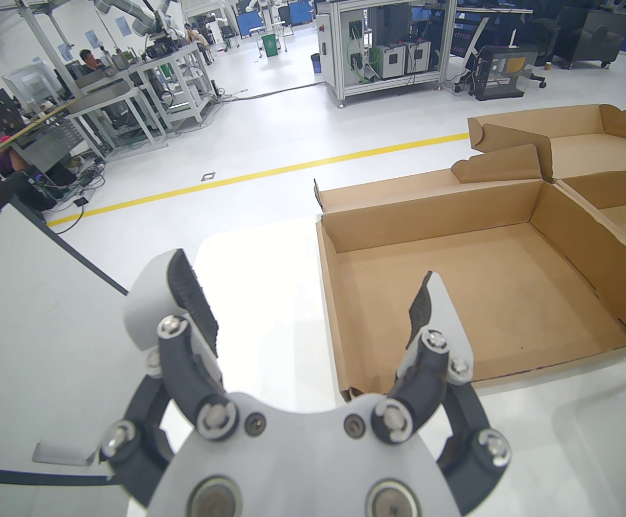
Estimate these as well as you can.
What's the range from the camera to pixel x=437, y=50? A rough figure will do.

approximately 8 ft

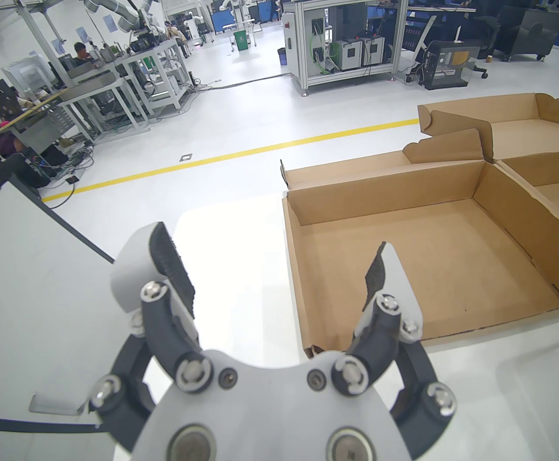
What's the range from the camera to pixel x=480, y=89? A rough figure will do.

approximately 7 ft

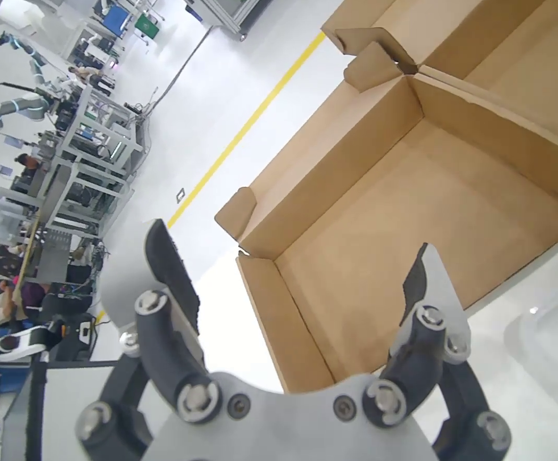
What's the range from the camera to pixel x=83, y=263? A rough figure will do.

approximately 11 ft

